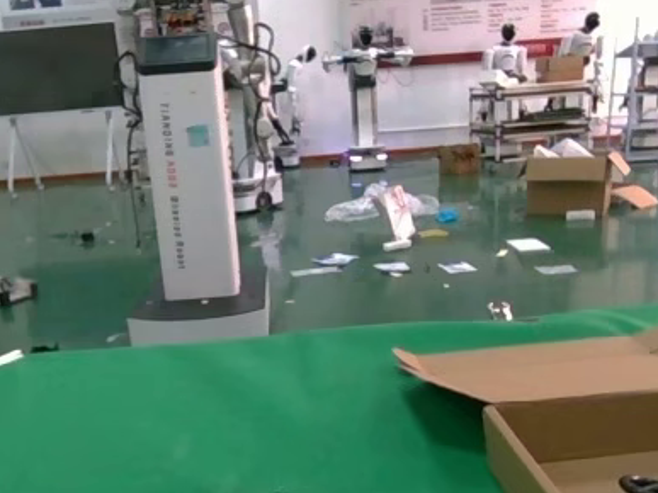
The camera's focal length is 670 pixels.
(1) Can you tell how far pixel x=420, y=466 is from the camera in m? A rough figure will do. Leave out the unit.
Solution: 0.5
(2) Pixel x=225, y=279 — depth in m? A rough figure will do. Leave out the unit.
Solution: 2.4
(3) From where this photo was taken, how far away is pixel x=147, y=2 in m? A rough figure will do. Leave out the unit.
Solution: 2.9
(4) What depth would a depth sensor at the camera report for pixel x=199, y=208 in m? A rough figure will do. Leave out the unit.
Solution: 2.3
